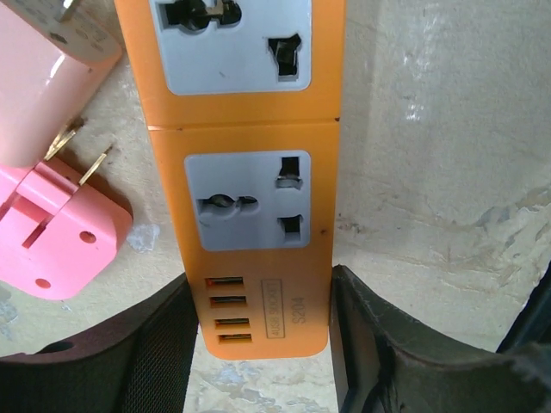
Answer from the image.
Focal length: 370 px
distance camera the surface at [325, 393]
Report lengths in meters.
0.226 m
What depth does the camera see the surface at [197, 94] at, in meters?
0.086 m
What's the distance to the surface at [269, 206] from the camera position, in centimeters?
10.4 cm
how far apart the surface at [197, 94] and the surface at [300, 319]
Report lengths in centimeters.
8.7 cm
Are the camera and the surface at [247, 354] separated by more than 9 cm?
yes
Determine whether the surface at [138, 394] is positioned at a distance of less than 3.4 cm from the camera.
no
